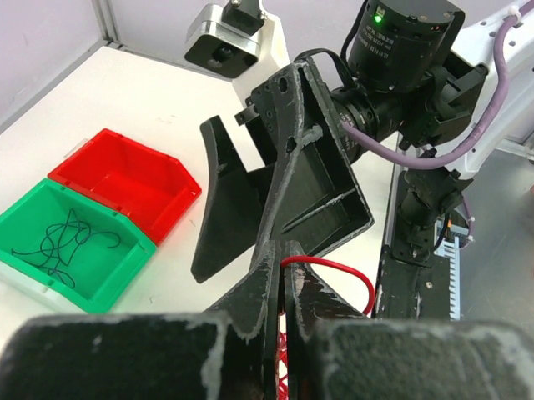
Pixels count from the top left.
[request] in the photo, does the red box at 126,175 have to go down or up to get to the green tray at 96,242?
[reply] down
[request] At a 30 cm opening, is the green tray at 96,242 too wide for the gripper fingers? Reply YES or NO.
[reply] NO
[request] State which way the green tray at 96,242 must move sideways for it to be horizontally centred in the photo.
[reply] right
